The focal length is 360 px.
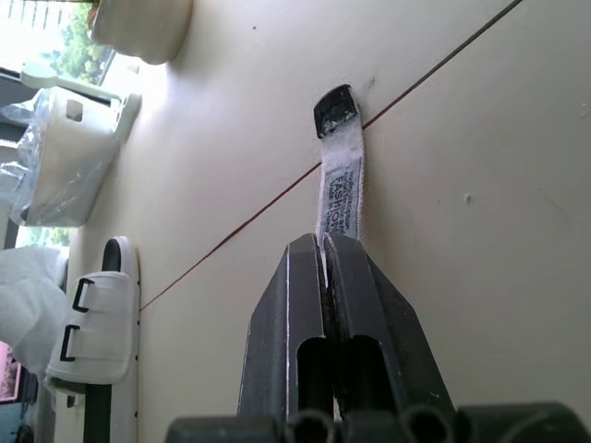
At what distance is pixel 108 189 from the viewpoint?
0.489m

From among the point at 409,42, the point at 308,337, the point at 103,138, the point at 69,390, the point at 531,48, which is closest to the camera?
the point at 308,337

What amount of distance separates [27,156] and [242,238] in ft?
1.683

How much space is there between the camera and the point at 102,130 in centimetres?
47.6

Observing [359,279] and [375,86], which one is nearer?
[359,279]

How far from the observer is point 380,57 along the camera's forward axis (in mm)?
132

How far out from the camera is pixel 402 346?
0.200 feet

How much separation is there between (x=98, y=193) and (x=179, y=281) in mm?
362

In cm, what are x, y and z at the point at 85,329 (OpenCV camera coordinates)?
(-19.0, 9.3, 31.8)

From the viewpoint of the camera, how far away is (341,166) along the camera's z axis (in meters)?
0.129

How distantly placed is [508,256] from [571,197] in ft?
0.061

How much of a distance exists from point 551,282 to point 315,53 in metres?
0.133

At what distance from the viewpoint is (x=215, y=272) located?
0.711 feet

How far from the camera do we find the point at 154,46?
1.102 ft

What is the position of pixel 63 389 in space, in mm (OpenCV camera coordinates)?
(-212, 149, 321)

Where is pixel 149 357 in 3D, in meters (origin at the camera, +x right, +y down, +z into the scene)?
(-0.118, 0.105, 0.283)

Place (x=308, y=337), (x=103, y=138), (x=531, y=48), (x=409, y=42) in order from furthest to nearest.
(x=103, y=138), (x=409, y=42), (x=531, y=48), (x=308, y=337)

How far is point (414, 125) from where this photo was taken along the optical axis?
0.379 feet

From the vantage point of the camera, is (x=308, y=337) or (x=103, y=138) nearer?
(x=308, y=337)

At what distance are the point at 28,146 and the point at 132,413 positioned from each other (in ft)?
1.395

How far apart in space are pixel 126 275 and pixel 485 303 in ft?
1.093

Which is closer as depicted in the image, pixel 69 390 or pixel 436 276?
pixel 436 276

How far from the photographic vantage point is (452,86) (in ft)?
0.347
